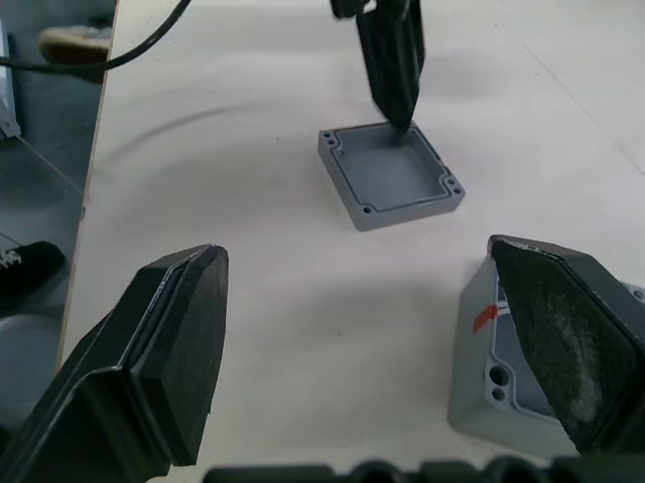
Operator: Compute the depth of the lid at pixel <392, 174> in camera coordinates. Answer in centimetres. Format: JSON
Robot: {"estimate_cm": 25.1}
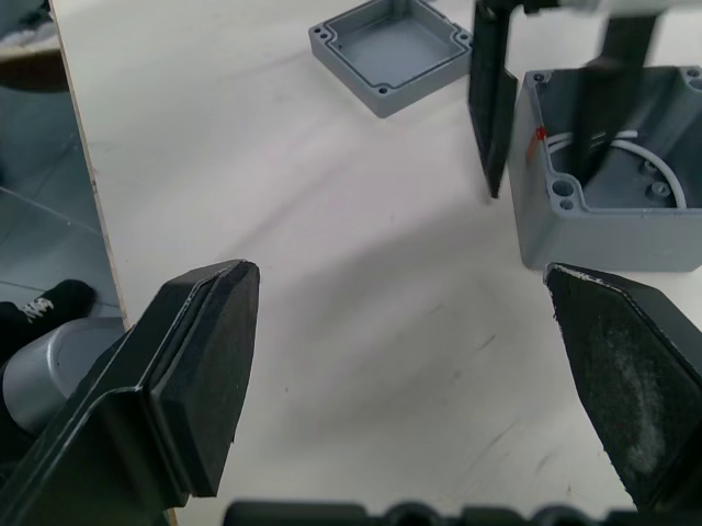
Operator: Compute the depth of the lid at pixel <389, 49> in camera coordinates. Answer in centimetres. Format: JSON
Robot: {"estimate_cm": 24.7}
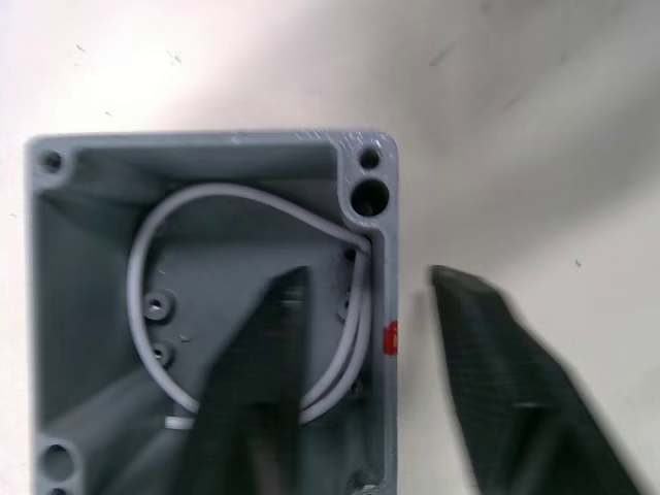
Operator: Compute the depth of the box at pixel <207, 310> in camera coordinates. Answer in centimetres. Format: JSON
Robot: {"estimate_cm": 11.0}
